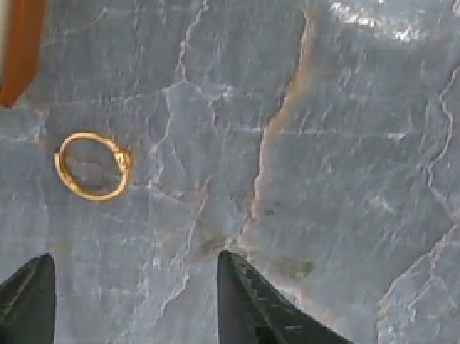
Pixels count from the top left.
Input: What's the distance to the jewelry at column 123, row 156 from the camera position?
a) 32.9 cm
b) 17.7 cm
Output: b)
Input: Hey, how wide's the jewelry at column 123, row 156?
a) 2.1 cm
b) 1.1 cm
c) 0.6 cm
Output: a)
